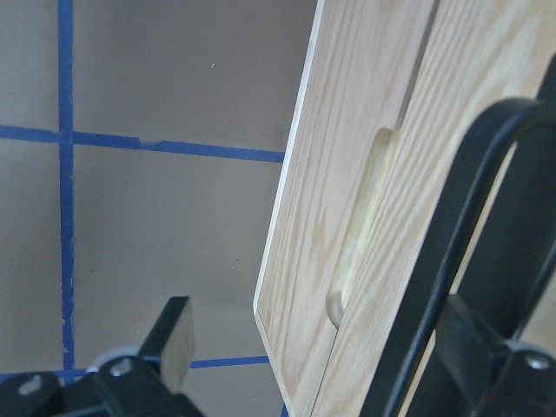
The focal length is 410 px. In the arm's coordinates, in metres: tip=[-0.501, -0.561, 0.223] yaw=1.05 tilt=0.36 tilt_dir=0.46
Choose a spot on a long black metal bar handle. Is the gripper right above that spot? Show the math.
Long black metal bar handle: at (512, 117)
Going straight down, the gripper lands at: (228, 157)
Error right in the image ~ 0.047 m
Error up in the image ~ 0.075 m
Image right, in the arm's axes = (cos(yaw), sin(yaw)) = (cos(1.05), sin(1.05)) = (0.498, 0.867)
Image up, in the arm's axes = (-sin(yaw), cos(yaw)) = (-0.867, 0.498)
Move = error right * image right + error up * image up = 0.047 * (0.498, 0.867) + 0.075 * (-0.867, 0.498) = (-0.042, 0.078) m
Goal = tip + move = (-0.501, -0.561) + (-0.042, 0.078) = (-0.543, -0.483) m
Distance to move = sqrt((-0.042)**2 + 0.078**2) = 0.089 m
Lined up (within 0.02 m)? 0.089 >= 0.02, so no
